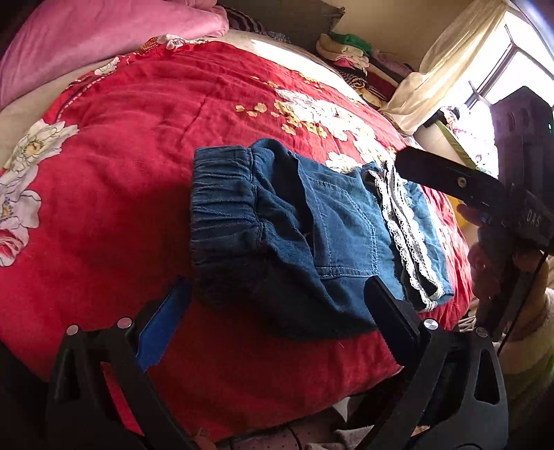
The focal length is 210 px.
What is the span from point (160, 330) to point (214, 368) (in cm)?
5.8

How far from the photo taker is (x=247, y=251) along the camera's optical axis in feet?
0.340

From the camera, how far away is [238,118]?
10.09 inches

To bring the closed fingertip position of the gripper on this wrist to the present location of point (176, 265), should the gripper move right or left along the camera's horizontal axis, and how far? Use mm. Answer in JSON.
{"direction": "left", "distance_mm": 64}

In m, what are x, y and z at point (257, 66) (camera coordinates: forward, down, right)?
(0.427, -0.379, -0.048)

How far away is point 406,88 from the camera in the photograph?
1.385 meters

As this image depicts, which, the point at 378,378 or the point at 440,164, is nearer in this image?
the point at 440,164

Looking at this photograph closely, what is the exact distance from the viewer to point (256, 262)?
0.106 meters

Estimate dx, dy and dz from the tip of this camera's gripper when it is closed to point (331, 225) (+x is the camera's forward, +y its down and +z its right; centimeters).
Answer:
(2.6, -3.1, 4.2)

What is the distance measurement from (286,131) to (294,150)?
0.143 ft

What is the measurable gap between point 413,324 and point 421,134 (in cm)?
223.7

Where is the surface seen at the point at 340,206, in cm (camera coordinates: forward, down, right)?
(19.3, -1.4, 5.9)

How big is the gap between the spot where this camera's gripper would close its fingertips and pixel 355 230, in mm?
102

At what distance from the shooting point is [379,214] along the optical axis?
235 millimetres

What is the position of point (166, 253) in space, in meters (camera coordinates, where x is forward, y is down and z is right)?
(0.126, 0.022, -0.072)

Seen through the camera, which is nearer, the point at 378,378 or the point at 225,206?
the point at 225,206

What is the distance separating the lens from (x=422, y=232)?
10.47 inches

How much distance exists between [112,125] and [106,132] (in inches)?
0.61

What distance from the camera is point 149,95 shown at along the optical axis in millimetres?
203

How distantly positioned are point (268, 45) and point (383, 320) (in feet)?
4.182

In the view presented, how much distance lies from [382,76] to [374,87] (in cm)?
15.9

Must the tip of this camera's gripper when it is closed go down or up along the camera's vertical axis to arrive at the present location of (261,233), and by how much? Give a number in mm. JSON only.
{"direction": "up", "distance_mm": 28}

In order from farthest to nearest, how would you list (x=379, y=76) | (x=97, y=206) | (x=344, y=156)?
(x=379, y=76) → (x=344, y=156) → (x=97, y=206)

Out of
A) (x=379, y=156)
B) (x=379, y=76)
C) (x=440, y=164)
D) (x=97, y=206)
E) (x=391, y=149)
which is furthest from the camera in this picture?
(x=379, y=76)

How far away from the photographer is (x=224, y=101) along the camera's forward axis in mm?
267

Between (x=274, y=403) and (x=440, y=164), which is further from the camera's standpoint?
(x=274, y=403)

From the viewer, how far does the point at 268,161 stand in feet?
0.478
